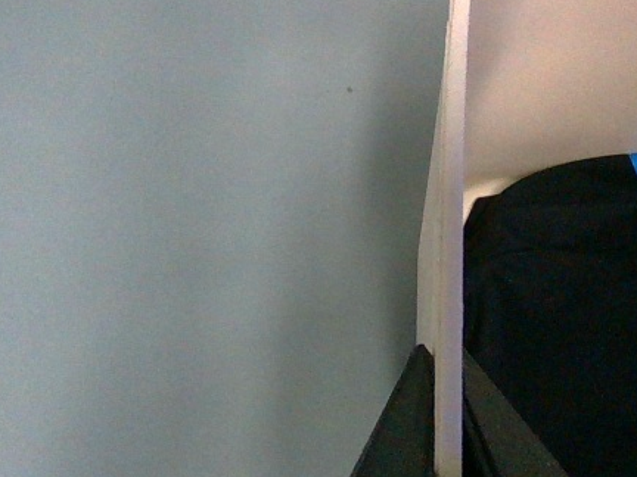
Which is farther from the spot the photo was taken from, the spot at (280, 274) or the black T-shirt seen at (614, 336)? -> The spot at (280, 274)
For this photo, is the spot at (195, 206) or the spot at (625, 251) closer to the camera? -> The spot at (625, 251)
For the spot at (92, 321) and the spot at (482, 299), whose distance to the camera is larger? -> The spot at (92, 321)
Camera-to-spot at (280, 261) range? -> 310 mm
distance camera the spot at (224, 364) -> 298 mm
